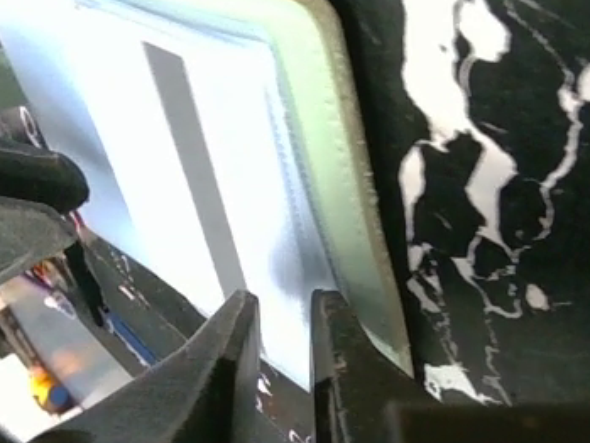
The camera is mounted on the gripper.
Can you measure the card holder located at column 345, row 144 to the spot at pixel column 41, row 372? A rough figure will do. My estimate is 810 millimetres.
Which would the camera see as farther away: the spot at pixel column 519, row 105 or the card holder located at column 345, row 144? My answer is the card holder located at column 345, row 144.
How distant is the spot at pixel column 124, row 70 from the spot at pixel column 205, row 234? A rough figure will do. That's roughly 41 millimetres.
